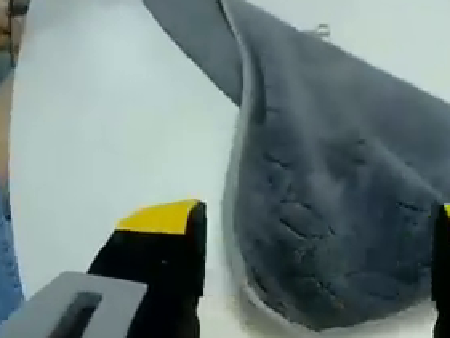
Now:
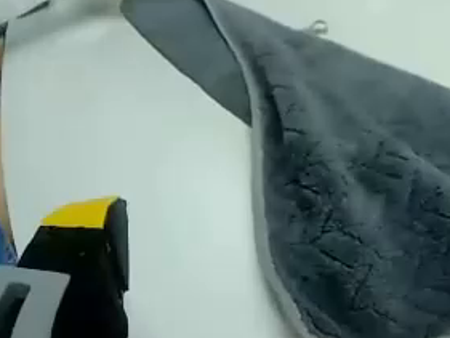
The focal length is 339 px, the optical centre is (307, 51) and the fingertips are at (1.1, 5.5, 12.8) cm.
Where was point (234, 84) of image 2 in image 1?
[232, 69]
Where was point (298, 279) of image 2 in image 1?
[252, 241]
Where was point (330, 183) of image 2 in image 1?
[298, 161]
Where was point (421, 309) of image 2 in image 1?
[362, 289]
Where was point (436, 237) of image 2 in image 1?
[389, 223]
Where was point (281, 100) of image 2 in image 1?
[269, 86]
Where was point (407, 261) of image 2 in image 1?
[357, 243]
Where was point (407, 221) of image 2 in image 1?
[364, 205]
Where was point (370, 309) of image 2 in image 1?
[314, 279]
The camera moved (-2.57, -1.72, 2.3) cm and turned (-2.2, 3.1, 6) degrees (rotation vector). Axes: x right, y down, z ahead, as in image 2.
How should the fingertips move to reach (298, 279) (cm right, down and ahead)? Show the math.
Same point in image 1: (252, 241)
Lens distortion: too large to triangulate
Depth by eye ≈ 15.7 cm
Right of the camera ≈ -0.5 cm
Down from the camera ≈ 12.6 cm
From the fingertips = (right, down, depth) − fingertips = (-0.5, 12.6, 15.7) − (1.1, 5.5, 12.8) = (-1.6, 7.1, 2.9) cm
Between the fingers? no
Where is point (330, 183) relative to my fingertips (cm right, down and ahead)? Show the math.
Same point in image 1: (298, 161)
Lens distortion: small
Corrected for the turn = (298, 161) rotated by (2.2, -3.1, -6) degrees = (291, 148)
Shift in x = 291 − 330 = -39 px
Pixels from centre = 291 − 307 = -16 px
Depth = (focal length × move right − pixels from centre × move ahead) ÷ shift = (339 × (-2.57) − (-16) × 2.3) ÷ (-39) = (-871.23 − (-36.8)) ÷ (-39) = -834.43 ÷ (-39) = 21.4 cm
Right of the camera ≈ 1.5 cm
Down from the camera ≈ 8.8 cm
From the fingertips = (right, down, depth) − fingertips = (1.5, 8.8, 21.4) − (1.1, 5.5, 12.8) = (0.4, 3.3, 8.6) cm
Between the fingers? no
